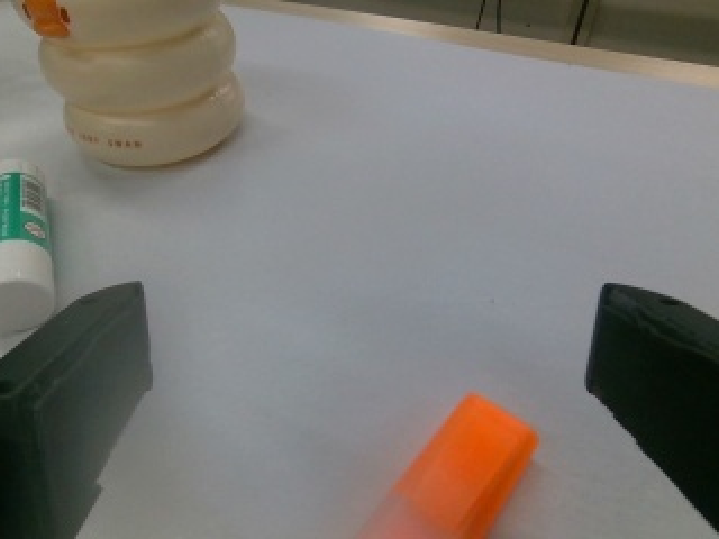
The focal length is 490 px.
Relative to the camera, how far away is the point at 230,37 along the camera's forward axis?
0.838 ft

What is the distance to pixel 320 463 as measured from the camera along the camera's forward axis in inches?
5.74

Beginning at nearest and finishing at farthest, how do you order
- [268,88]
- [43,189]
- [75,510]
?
[75,510]
[43,189]
[268,88]

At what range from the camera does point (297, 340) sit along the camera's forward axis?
0.18 metres

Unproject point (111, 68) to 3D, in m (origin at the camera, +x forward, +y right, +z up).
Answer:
(0.220, -0.116, 0.095)

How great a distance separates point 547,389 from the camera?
0.17 metres

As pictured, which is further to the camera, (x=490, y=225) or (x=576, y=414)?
(x=490, y=225)

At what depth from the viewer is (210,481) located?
0.462 ft

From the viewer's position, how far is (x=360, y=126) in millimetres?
294

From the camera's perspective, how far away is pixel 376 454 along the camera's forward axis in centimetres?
14.8

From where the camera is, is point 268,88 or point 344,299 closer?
point 344,299

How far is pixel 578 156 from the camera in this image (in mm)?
271

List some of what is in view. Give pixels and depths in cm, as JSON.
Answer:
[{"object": "orange marker", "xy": [454, 468], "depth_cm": 13.2}, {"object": "cream ribbed pot", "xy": [142, 77], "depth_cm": 22.6}]

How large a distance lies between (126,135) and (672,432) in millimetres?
251

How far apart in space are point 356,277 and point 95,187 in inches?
6.08

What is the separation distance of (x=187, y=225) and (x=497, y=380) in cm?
15.3

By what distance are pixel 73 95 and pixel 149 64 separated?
4.4 centimetres

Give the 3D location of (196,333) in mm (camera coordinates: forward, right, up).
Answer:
(181, -62, -24)
